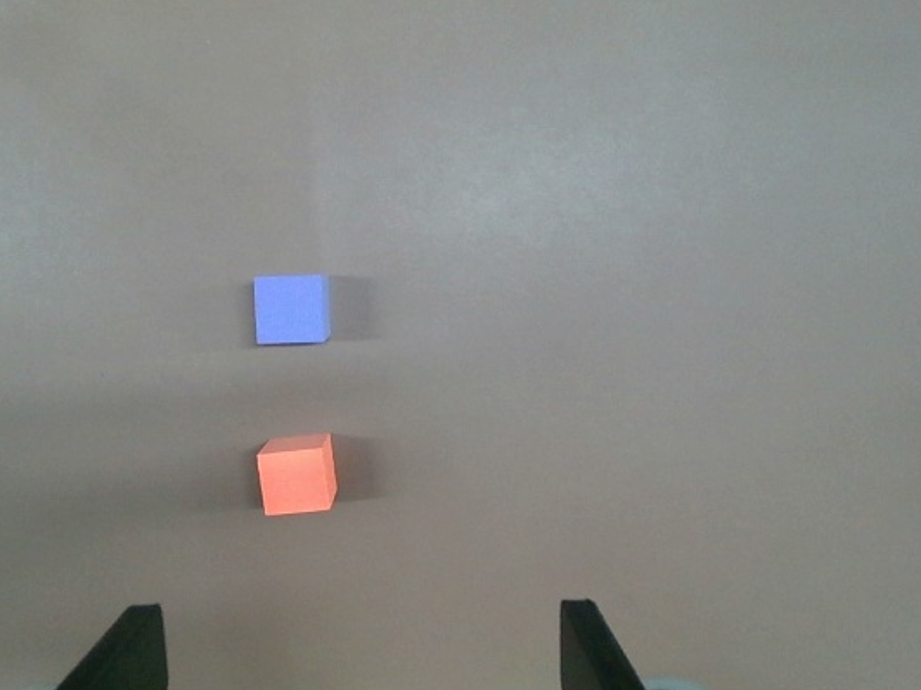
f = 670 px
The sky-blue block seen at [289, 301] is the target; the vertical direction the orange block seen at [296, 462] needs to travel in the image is up.
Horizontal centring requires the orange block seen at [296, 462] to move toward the right.
